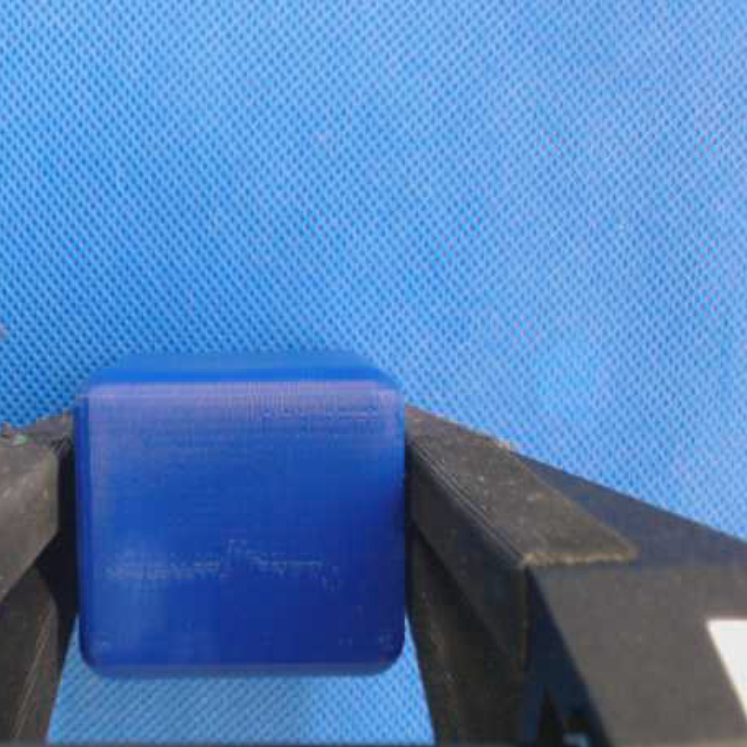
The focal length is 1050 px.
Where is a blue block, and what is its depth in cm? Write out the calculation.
Position in the image: (241, 477)
Opposite edges: (78, 516), (402, 511)
Apparent span = √((402 - 78)² + (516 - 511)²) = 324 px
Physical span ≈ 4.1 cm
Distance = focal length · physical span / apparent span = 1050 · 4.1 / 324 = 13.3 cm
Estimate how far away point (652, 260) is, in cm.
17.5
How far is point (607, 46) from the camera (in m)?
0.17
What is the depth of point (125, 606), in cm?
13.2
